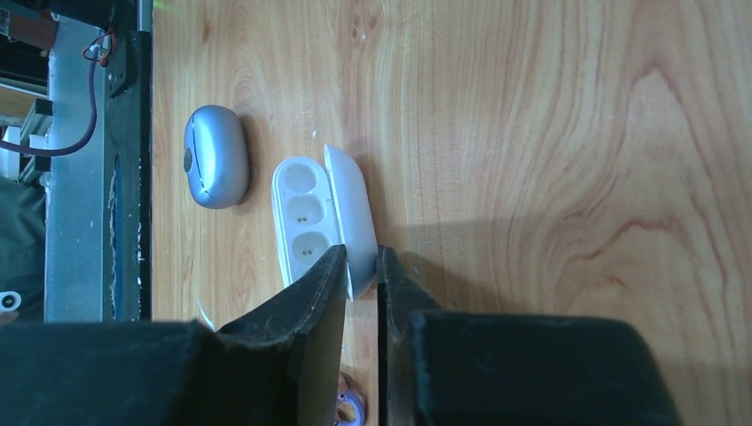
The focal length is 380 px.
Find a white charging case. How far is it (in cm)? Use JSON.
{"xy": [319, 199], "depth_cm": 14.9}
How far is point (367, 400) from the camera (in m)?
0.161
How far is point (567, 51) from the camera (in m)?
0.112
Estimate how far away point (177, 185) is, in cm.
31.0
